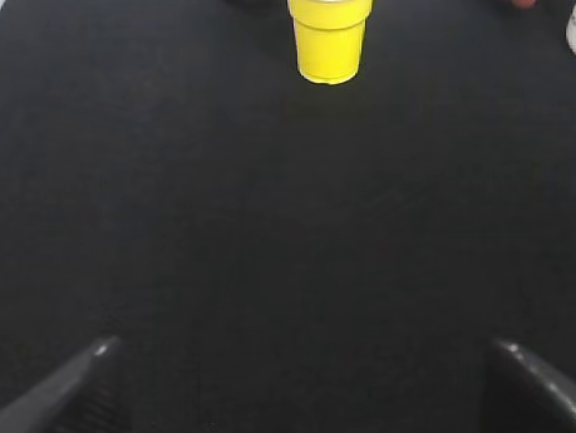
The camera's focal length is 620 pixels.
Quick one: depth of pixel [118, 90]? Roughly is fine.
Roughly 47 centimeters

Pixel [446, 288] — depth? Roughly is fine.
Roughly 34 centimeters

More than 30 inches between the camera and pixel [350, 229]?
No

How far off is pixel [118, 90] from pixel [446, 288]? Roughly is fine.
Roughly 29 centimeters

